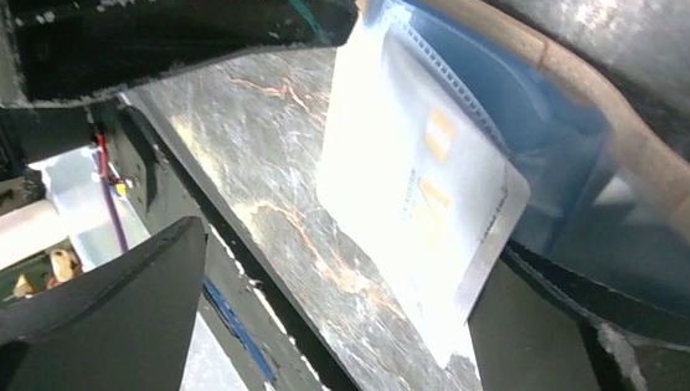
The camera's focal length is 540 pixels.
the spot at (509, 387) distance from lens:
0.109m
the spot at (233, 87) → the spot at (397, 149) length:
0.120m
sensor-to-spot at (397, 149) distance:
0.145m
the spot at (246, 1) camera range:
0.115m
